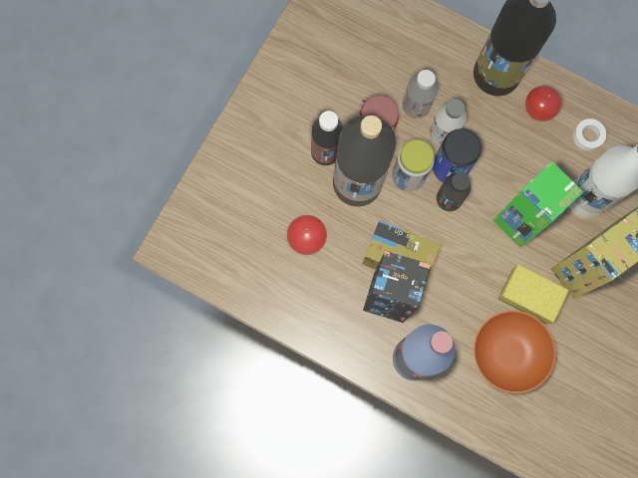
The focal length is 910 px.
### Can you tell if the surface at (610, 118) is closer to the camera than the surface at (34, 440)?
Yes

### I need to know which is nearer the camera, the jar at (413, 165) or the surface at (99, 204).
The jar at (413, 165)

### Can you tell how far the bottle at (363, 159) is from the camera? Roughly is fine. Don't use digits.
One hundred thirty-six centimetres

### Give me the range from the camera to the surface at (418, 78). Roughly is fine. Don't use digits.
One hundred fifty-two centimetres

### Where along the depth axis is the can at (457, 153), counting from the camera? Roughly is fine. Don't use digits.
One hundred fifty centimetres

